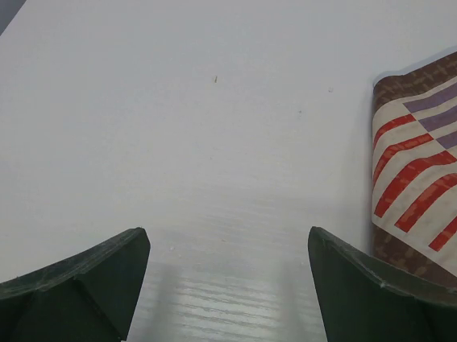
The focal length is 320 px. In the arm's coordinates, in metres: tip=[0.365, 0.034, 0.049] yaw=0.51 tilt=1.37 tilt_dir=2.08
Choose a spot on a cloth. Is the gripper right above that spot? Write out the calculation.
Cloth: pixel (429, 122)
Going straight down, the gripper lands at: (221, 253)
Error right in the image ≈ 0.145 m
Error up in the image ≈ 0.093 m
Image right, in the arm's axes = (cos(yaw), sin(yaw)) = (cos(0.51), sin(0.51)) = (0.873, 0.488)
Image up, in the arm's axes = (-sin(yaw), cos(yaw)) = (-0.488, 0.873)
Move = error right × image right + error up × image up = 0.145 × (0.873, 0.488) + 0.093 × (-0.488, 0.873) = (0.081, 0.152) m
Goal = tip + move = (0.365, 0.034) + (0.081, 0.152) = (0.446, 0.186) m
Length of the move = √(0.081² + 0.152²) = 0.172 m
Lined up (within 0.02 m)? 0.172 ≥ 0.02, so no
